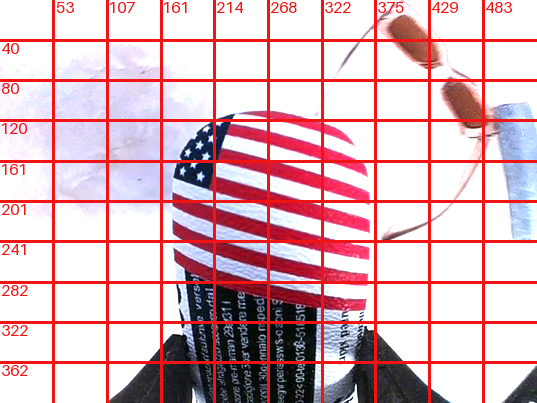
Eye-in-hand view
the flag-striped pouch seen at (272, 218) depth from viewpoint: 74 mm.
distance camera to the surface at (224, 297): 75 mm.
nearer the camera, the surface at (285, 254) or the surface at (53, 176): The surface at (285, 254).
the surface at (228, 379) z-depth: 77 mm.
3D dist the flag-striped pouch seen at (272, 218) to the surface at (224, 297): 25 mm.
